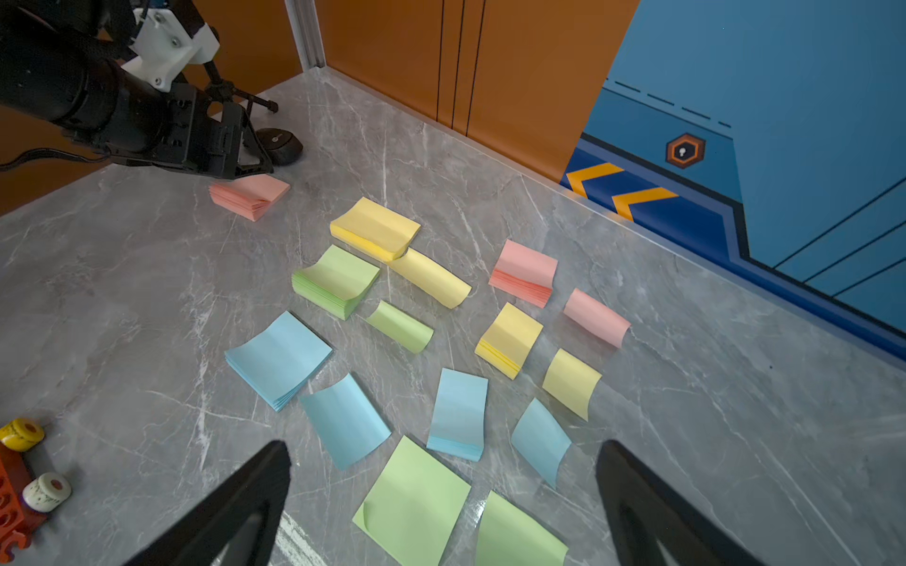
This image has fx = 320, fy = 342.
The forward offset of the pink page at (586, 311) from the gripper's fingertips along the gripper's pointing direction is 11.0in.
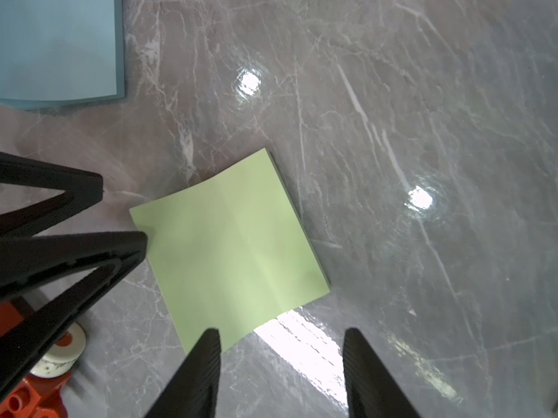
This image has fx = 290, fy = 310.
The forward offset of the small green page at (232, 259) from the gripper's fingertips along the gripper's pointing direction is 2.1in.
